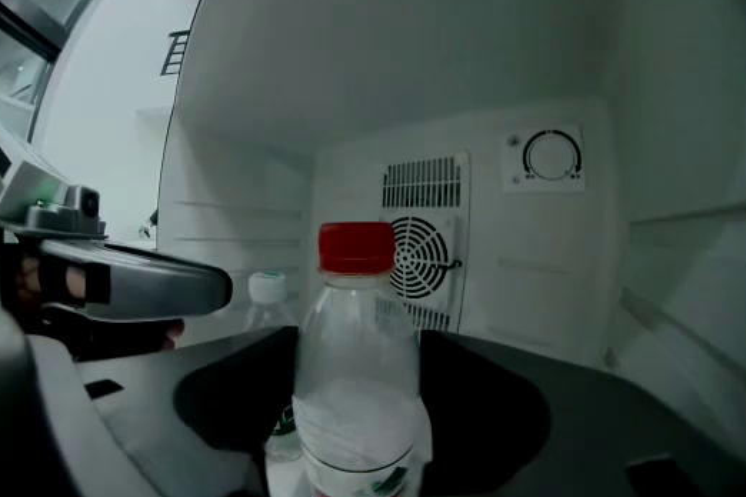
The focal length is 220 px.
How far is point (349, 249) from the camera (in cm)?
7.1
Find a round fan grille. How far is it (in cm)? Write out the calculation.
Pixel: (420, 262)
Edge pixels: (417, 298), (422, 218)
Size in the image = sqrt((422 - 417)^2 + (298 - 218)^2) = 80 px
True size: about 7.5 cm
Depth = focal length * true size / size in the image = 220 * 7.5 / 80 = 20.6 cm
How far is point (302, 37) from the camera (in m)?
0.105
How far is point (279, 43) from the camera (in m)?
0.108
